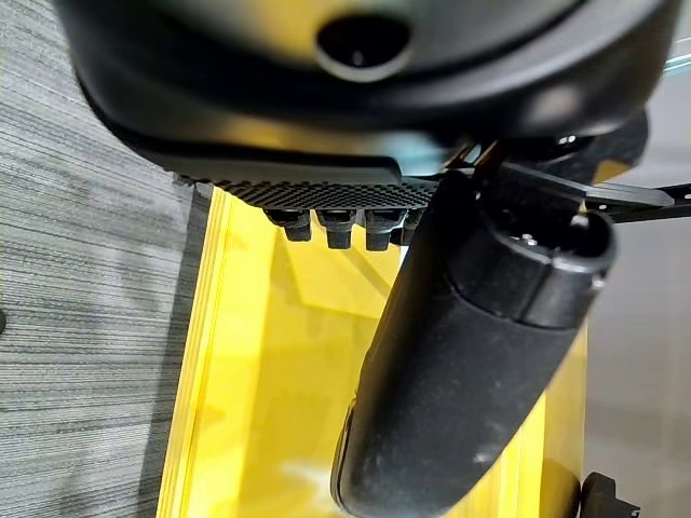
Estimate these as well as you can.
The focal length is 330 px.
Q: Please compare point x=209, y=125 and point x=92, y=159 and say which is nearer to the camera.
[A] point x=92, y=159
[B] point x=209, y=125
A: [B]
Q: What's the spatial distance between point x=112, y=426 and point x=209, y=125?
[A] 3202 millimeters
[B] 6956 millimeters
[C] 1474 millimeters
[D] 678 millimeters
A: [D]
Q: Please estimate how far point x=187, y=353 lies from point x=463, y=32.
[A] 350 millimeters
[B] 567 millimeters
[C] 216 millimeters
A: [B]
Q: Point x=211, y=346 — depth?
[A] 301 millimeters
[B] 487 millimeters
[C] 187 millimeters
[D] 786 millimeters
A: [B]
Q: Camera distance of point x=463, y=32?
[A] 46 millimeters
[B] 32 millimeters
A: [A]
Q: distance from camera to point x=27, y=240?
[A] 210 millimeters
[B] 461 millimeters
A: [B]
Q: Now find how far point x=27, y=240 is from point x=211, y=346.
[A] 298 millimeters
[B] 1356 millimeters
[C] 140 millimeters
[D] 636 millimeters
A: [A]
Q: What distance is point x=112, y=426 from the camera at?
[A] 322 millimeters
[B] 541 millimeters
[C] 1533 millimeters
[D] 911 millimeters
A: [B]
